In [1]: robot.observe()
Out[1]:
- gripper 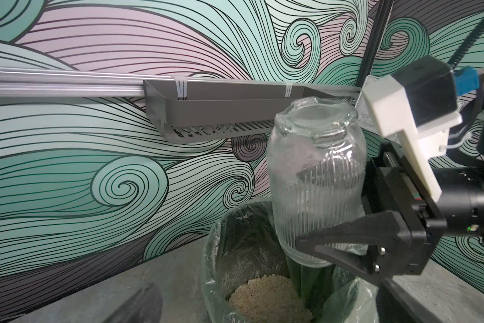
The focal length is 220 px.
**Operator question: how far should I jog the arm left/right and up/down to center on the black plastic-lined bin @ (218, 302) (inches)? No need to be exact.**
Slide 2 inches left and 5 inches down.

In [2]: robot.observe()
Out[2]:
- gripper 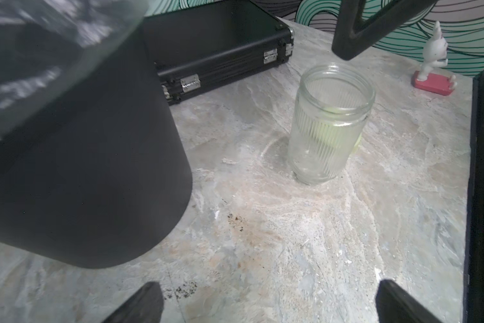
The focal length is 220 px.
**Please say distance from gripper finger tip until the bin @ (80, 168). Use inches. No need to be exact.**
I estimate 5 inches.

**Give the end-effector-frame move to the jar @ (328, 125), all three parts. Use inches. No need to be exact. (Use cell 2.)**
Travel 2 inches right, 1 inch up and 6 inches forward.

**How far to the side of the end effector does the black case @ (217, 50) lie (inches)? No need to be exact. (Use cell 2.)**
Roughly 4 inches left.

